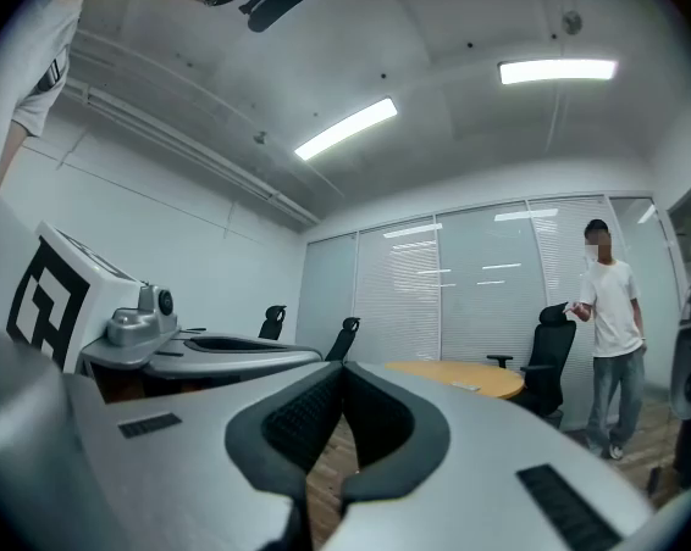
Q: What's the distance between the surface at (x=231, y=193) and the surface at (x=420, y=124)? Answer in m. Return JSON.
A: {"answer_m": 3.0}
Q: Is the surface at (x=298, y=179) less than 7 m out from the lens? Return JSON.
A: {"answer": true}
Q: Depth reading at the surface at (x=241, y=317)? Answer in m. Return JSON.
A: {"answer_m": 2.4}
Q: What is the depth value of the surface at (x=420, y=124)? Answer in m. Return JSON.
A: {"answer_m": 2.0}
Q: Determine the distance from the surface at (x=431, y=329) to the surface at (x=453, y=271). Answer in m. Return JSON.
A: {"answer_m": 0.7}
